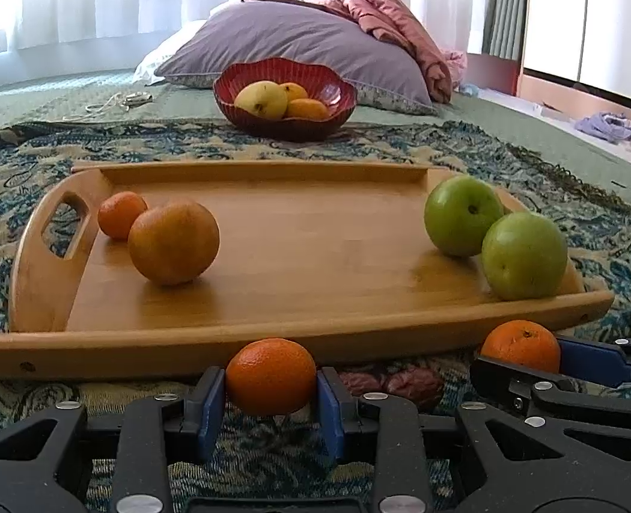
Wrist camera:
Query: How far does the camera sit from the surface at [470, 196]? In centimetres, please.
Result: About 29cm from the camera.
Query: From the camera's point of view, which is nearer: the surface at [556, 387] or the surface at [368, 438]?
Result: the surface at [368, 438]
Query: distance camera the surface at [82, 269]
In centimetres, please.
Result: Around 25cm.
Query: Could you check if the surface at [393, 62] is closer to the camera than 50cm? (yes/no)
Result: no
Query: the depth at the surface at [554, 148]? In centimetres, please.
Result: About 83cm.
